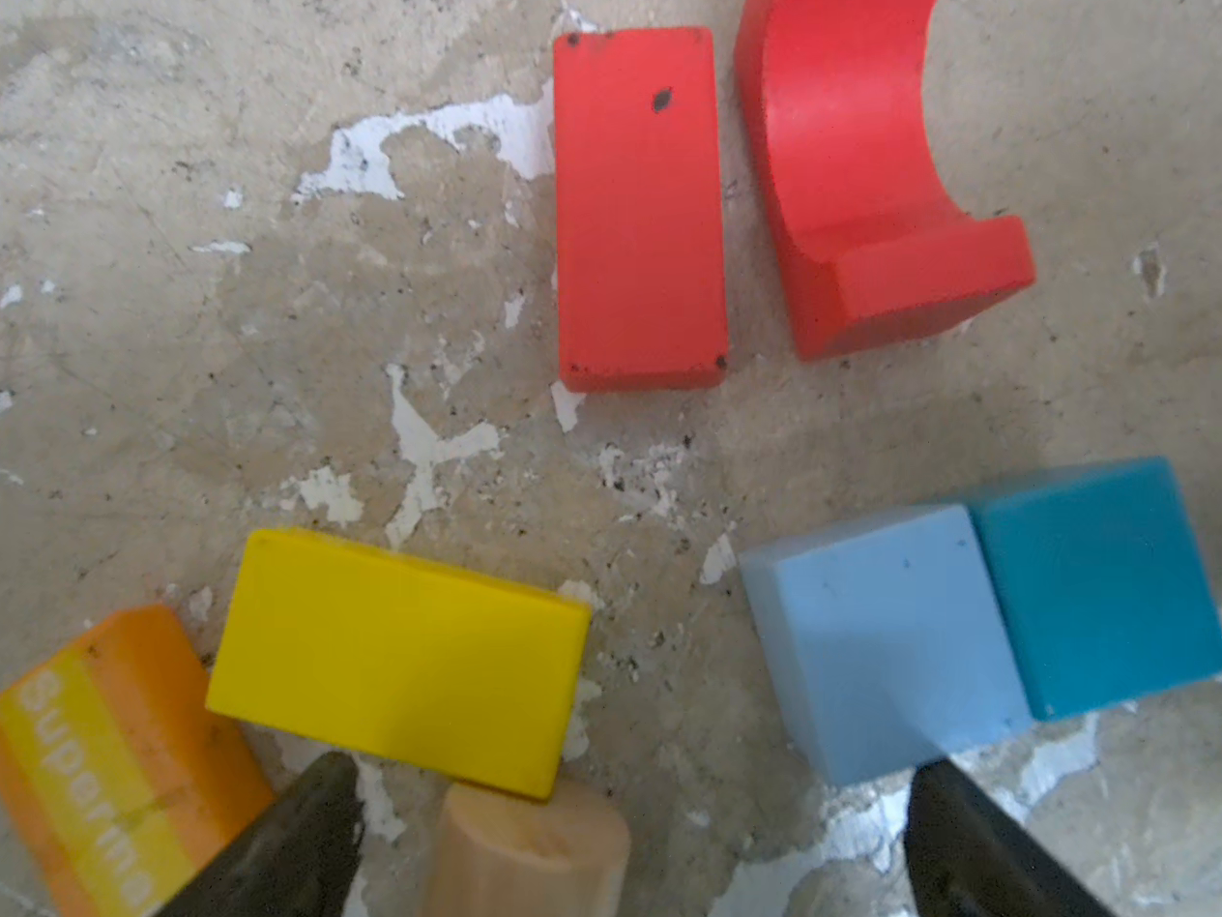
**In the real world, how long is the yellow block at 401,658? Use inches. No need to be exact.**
2 inches

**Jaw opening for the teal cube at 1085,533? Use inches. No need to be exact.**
1 inch

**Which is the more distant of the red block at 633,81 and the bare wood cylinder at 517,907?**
the red block

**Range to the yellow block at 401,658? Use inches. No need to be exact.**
4 inches

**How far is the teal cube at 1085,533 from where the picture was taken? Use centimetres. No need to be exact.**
9 centimetres

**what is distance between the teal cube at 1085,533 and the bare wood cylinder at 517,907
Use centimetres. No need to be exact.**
9 centimetres

